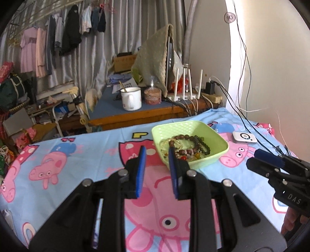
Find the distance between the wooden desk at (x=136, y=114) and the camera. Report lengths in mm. 501 mm
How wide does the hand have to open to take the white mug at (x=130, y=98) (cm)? 8.3 cm
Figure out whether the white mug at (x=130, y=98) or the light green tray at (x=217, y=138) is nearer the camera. The light green tray
